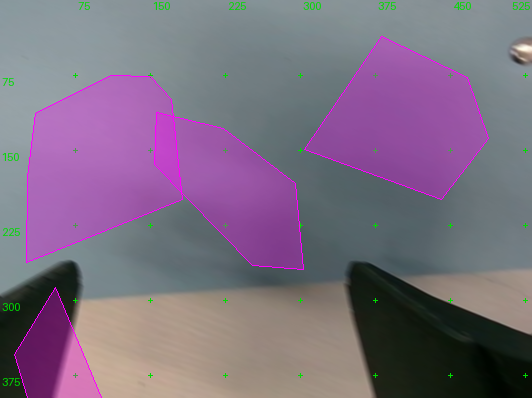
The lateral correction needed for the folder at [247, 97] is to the right.
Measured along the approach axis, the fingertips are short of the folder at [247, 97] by 6 cm.
